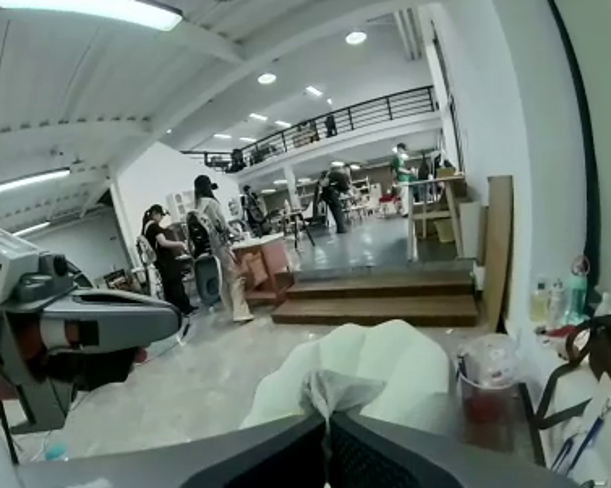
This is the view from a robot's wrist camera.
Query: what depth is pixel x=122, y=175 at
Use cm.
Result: 428.7
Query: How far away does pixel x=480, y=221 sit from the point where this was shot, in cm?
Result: 175.0
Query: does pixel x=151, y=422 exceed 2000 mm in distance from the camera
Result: no
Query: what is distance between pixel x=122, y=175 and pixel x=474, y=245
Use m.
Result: 5.689
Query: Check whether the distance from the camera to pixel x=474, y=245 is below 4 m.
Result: yes
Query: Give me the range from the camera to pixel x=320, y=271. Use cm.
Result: 271.3
